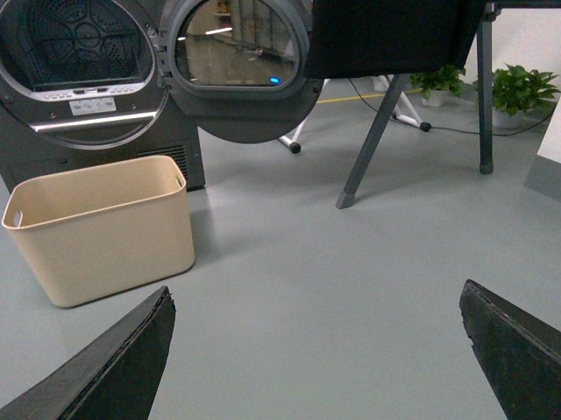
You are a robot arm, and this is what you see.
Compared with the point at (140, 363), is the point at (189, 275) farther from the camera?
yes
Please report the distance between the lens and the point at (483, 368). [inches] Roughly is fine.
about 4 inches
The point at (189, 241) farther than the point at (545, 351) by, in inches? Roughly is fine.
about 33 inches
What's the distance from my viewpoint to the point at (529, 392), in inches? Roughly is fine.
about 3 inches
I need the actual distance from the point at (189, 275) to the point at (545, 351), not the on-screen one. [inches] Roughly is fine.
about 35 inches
Is the point at (159, 369) nearer than 2.3 inches to the camera or not?
no
